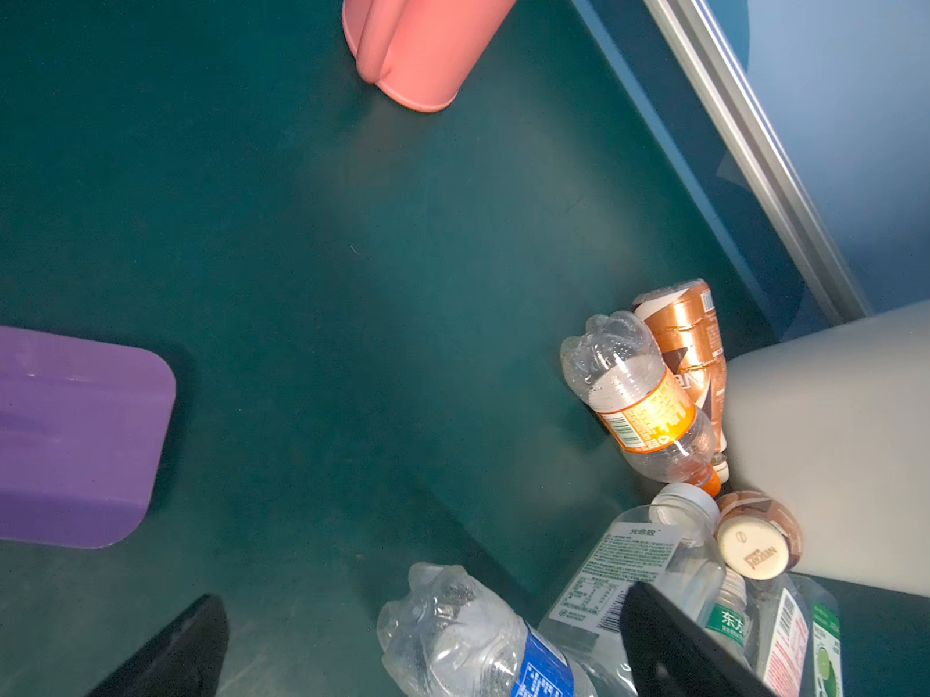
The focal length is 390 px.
Toward which side of the frame must the white cap located at (753,543) be moved to get to the blue label located at (544,671)? Say left or right.
Left
In the picture, would the white cap located at (753,543) be moved right or left to get to the pink watering can located at (416,42)?
Left
Suppose the gripper extends 20 centimeters forward. Do the fingertips end up beyond the point level with the white cap located at (753,543)?
Yes
What vertical direction in the picture is the white cap located at (753,543) from the blue label located at (544,671), up or down?
Up
In the image, is the white cap located at (753,543) up or down from the pink watering can located at (416,42)?
Down
